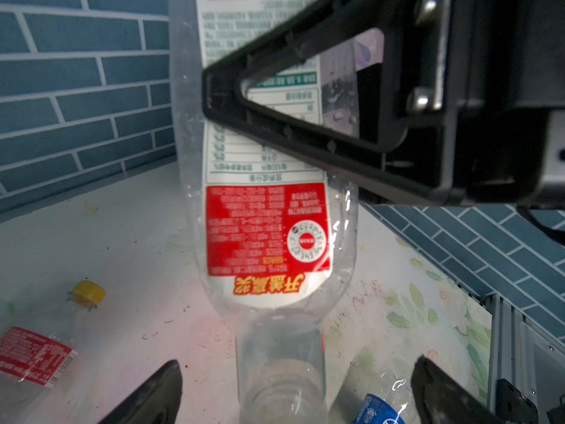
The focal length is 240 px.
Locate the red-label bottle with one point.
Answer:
(266, 228)

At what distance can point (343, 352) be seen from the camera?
355 millimetres

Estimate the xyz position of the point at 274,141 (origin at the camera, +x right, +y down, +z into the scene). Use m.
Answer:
(-0.002, -0.023, 0.085)

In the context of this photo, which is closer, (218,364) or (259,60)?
(259,60)

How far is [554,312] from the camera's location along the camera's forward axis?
48.3 cm

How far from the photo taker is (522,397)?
14.83 inches

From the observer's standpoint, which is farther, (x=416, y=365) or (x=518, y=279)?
(x=518, y=279)

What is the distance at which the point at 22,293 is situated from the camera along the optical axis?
294 millimetres

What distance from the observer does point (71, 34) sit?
1.010 feet

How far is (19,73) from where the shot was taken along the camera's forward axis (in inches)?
11.61

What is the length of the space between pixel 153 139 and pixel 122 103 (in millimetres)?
82

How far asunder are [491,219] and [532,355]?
28.6 centimetres

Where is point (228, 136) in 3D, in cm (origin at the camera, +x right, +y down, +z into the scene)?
(-2.0, -2.7, 9.4)

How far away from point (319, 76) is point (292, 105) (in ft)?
0.047

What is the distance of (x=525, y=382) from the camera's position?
408 mm

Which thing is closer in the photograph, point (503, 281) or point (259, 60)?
point (259, 60)

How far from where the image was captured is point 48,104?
0.329 metres

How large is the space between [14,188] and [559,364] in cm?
105.1
